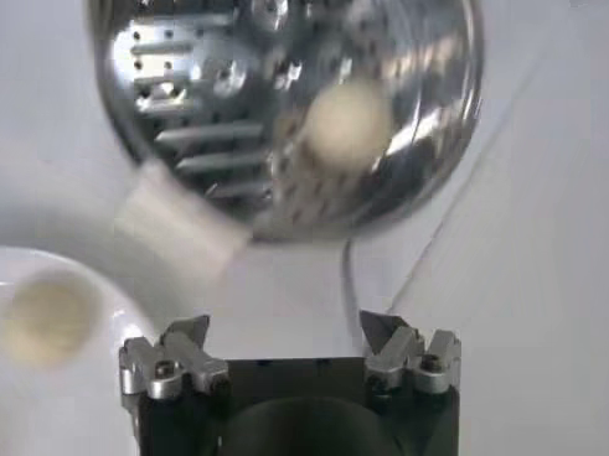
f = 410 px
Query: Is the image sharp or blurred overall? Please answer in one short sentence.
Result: Much of the image is blurred, although the gripper in the foreground appears clearer.
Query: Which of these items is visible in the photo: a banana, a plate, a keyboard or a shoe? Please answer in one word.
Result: Plate
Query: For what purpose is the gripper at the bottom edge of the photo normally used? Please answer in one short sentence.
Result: It is normally used to grasp and hold objects.
Query: need distance the baozi located at <347, 120> to the surface at <499, 237>
Result: About 40.8 cm.
